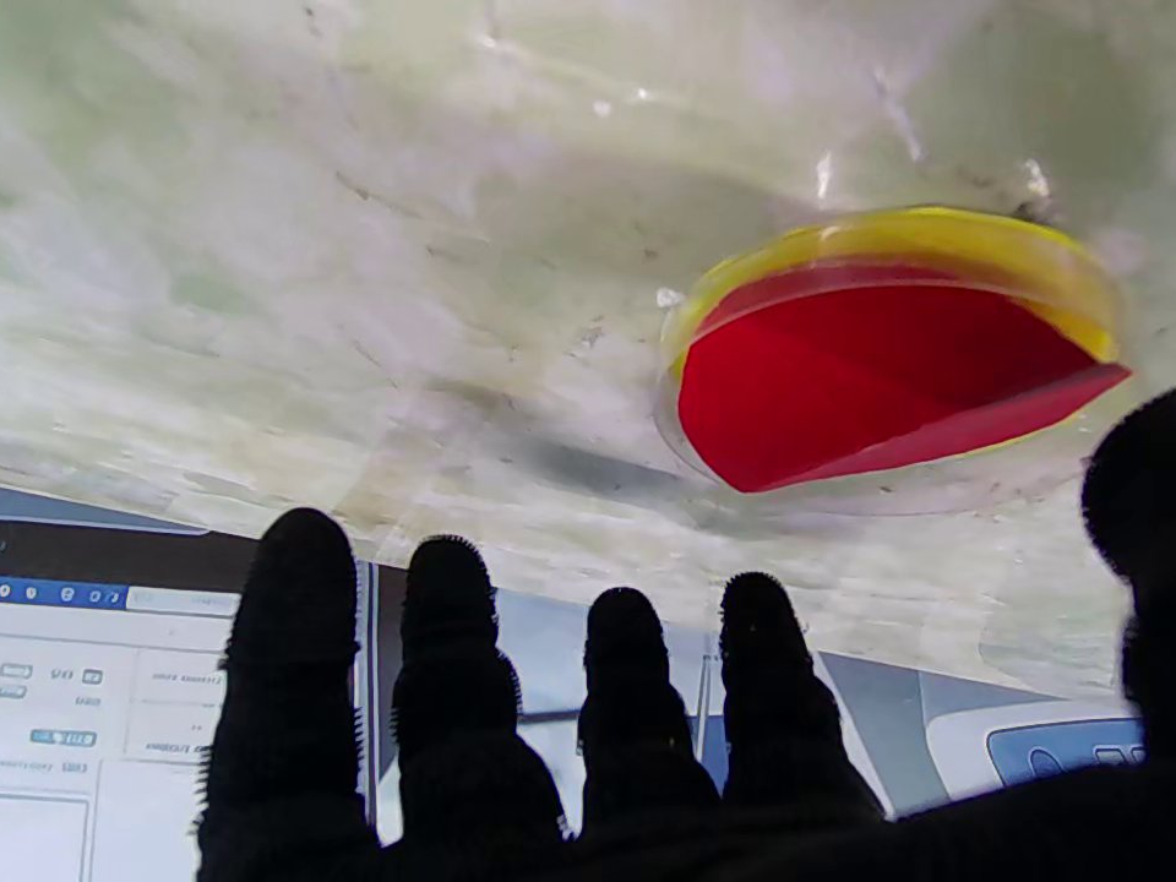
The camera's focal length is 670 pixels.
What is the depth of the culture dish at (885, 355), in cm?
12.2
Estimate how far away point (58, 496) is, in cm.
30.5
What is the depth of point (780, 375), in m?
0.123
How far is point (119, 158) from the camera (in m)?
0.110
